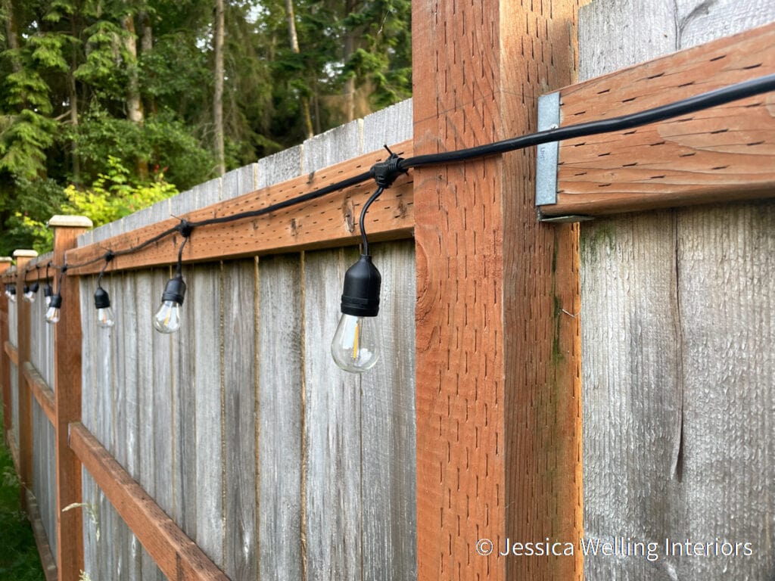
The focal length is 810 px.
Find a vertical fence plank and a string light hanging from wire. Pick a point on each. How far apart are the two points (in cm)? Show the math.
Vertical fence plank: at (207, 411), depth ≈ 200.8 cm
String light hanging from wire: at (172, 293), depth ≈ 184.5 cm
Offset across the image ≈ 29.4 cm
Depth offset = 200.8 − 184.5 = 16.3 cm
Straight-line distance = √(offset across the image² + depth offset²) = √(29.4² + 16.3²) = 33.6 cm
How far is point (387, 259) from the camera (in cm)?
141.6
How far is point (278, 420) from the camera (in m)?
1.704
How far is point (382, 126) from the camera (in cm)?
139.8
